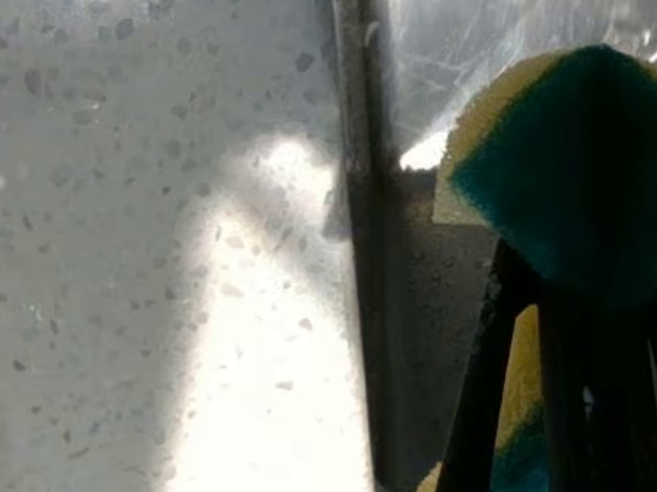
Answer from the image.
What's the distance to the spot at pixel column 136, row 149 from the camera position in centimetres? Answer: Looks like 21.6 cm.
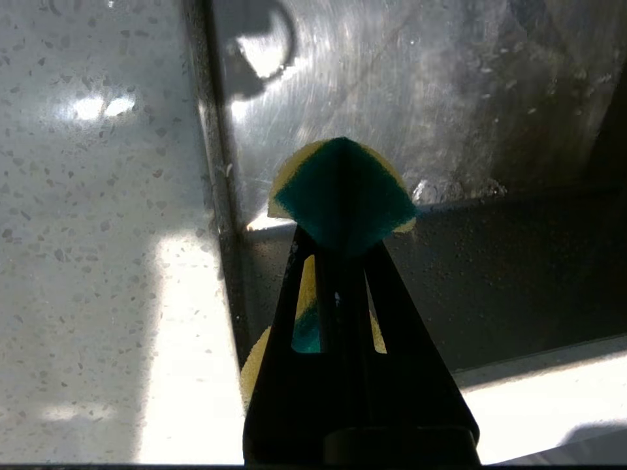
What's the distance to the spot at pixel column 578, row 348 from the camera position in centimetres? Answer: Looks like 30.9 cm.
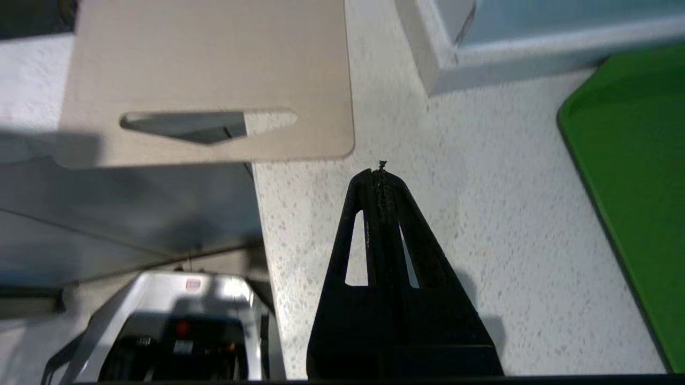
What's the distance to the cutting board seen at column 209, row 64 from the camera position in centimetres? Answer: Looks like 31.1 cm.
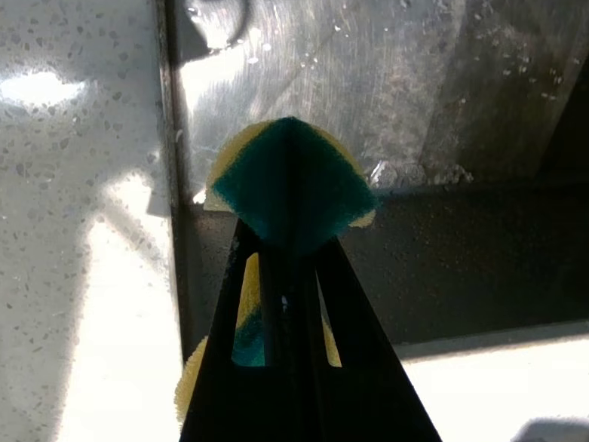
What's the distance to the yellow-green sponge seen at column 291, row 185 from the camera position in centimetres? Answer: Looks like 10.8 cm.
